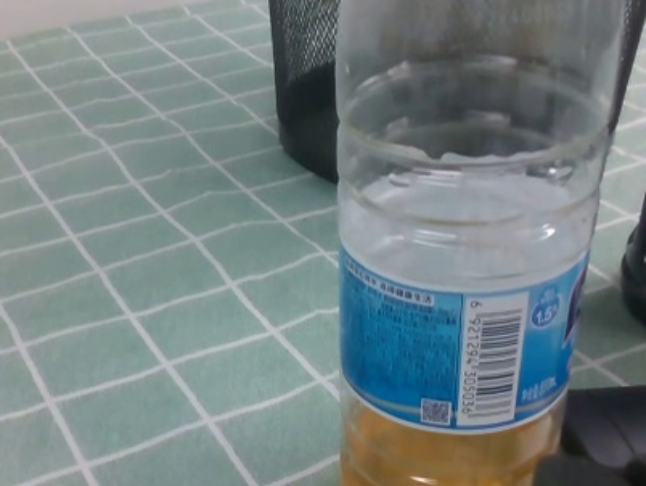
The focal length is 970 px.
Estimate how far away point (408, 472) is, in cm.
27.0
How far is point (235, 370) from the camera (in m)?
0.380
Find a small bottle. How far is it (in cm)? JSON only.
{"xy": [481, 31], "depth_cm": 20.9}
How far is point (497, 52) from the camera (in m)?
0.210
